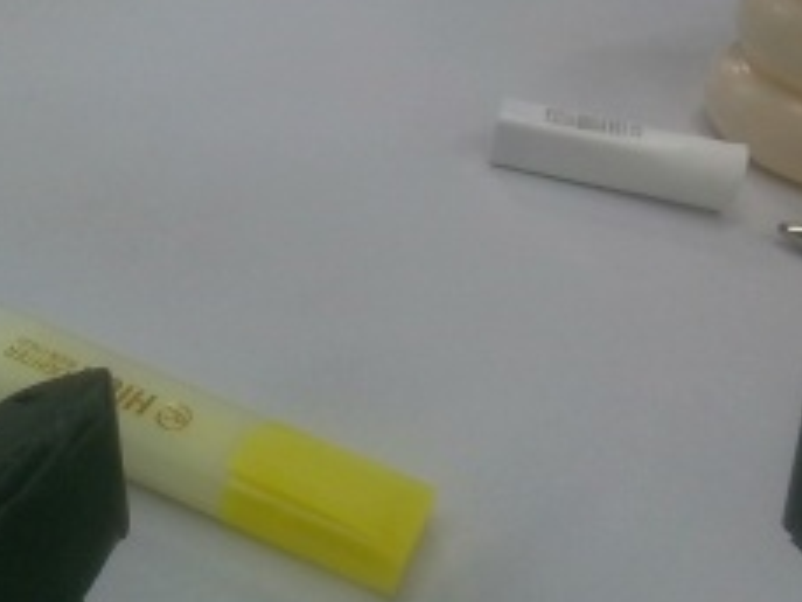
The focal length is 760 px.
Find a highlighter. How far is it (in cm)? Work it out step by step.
Pixel: (180, 442)
Opposite edges: (153, 487), (197, 388)
Apparent span = √((197 - 153)² + (487 - 388)²) = 108 px
Real span ≈ 2.3 cm
Depth = focal length · real span / apparent span = 760 · 2.3 / 108 = 16.2 cm
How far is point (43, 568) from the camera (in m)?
0.07
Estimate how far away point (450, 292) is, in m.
0.23
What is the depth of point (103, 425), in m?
0.08
